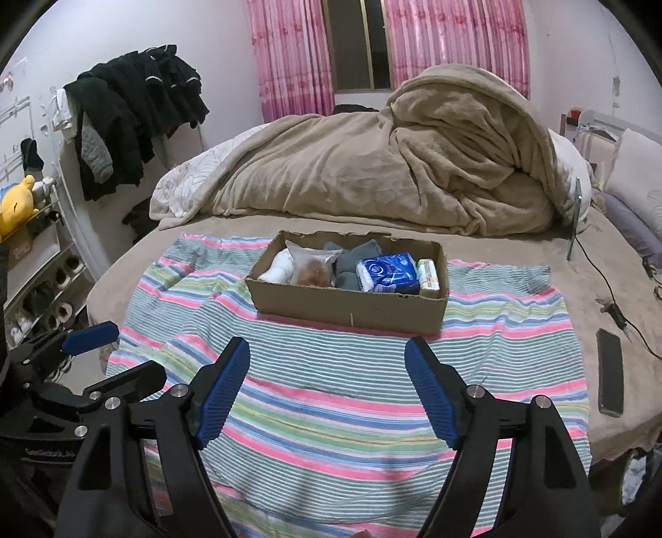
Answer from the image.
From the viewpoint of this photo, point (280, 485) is 8 in away.
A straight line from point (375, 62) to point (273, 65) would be 46 in long.
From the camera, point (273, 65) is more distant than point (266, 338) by 74 in.
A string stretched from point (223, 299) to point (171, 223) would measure 20 in.
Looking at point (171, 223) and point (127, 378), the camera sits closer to point (127, 378).
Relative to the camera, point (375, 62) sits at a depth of 83 in.
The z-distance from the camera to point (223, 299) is 14 in.
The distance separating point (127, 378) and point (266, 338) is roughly 9 in.
